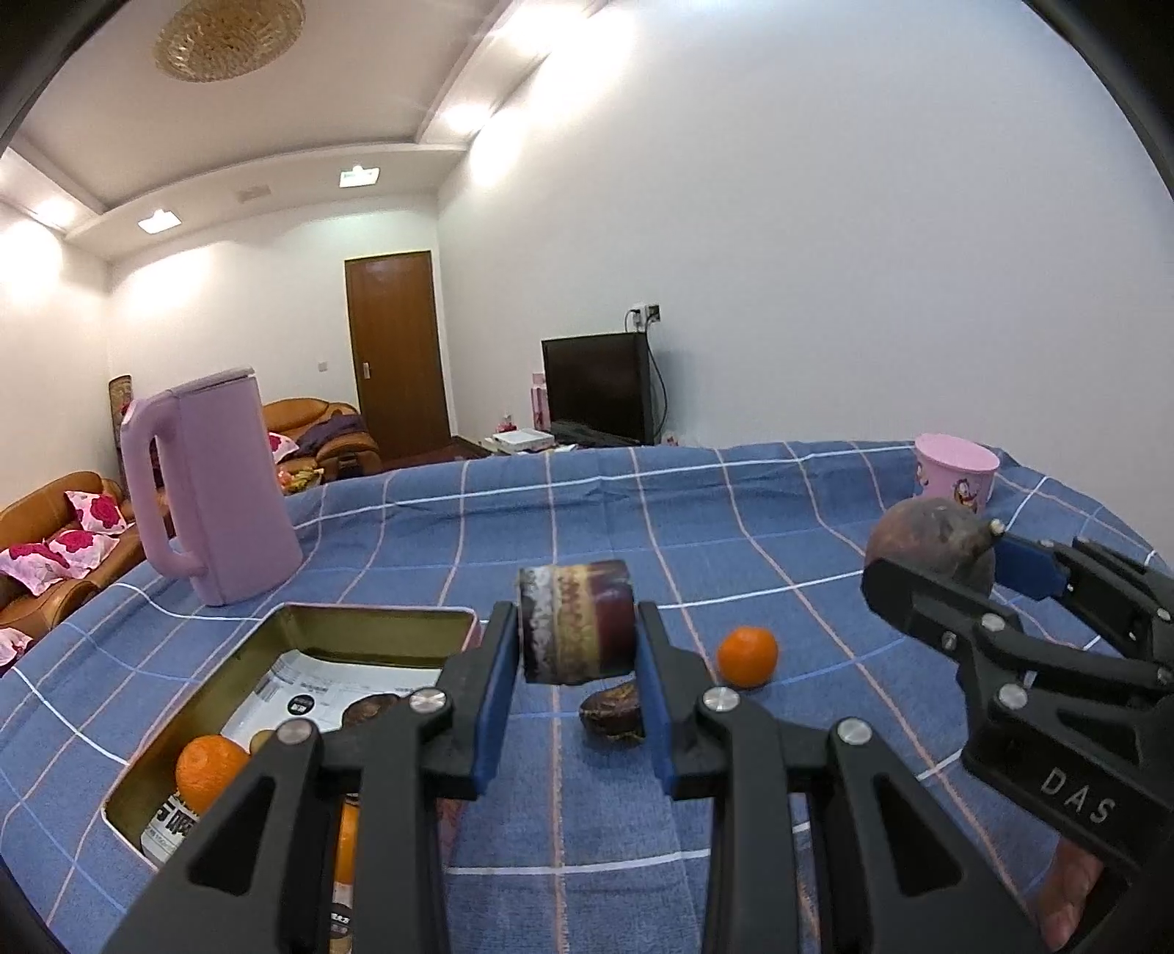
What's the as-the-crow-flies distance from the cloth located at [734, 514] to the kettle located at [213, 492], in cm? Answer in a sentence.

The cloth located at [734, 514] and the kettle located at [213, 492] are 49.6 cm apart.

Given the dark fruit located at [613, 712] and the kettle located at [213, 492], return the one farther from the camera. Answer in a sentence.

Of the pair the dark fruit located at [613, 712] and the kettle located at [213, 492], the one farther out is the kettle.

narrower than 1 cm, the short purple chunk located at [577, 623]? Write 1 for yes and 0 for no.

0

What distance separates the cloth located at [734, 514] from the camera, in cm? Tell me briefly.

The depth of the cloth located at [734, 514] is 41.8 cm.

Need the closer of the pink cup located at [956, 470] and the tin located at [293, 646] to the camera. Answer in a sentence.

For the pink cup located at [956, 470] versus the tin located at [293, 646], closer to the camera is the tin.

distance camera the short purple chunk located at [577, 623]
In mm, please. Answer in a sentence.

The short purple chunk located at [577, 623] sits 106 mm from the camera.

